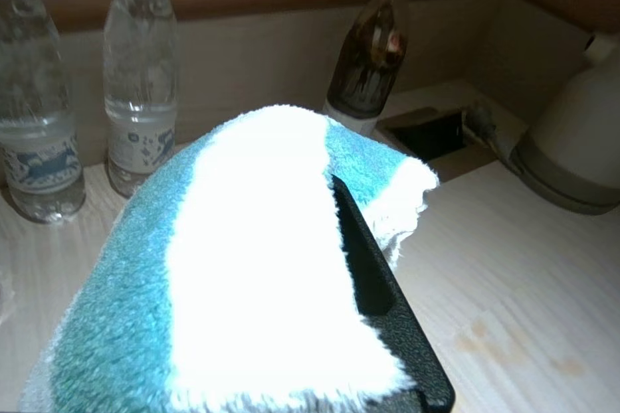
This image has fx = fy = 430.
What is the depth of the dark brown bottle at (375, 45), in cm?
42.3
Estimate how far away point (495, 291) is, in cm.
43.6
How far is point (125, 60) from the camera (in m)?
0.338
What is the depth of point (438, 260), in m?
0.452
